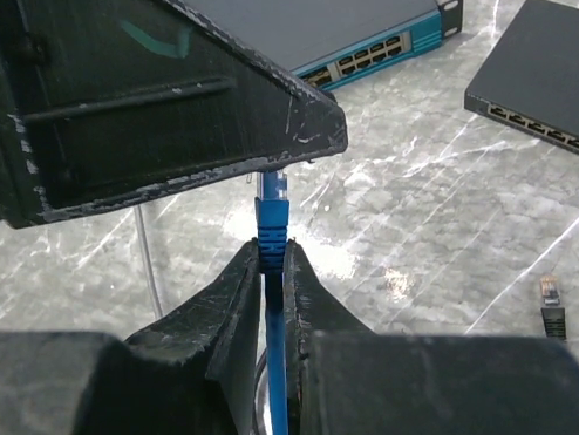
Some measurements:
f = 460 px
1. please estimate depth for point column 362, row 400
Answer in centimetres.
~3.1 centimetres
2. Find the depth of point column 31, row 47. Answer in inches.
~4.1 inches
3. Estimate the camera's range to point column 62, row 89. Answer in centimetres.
~10.9 centimetres
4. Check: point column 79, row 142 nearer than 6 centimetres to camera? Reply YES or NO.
NO
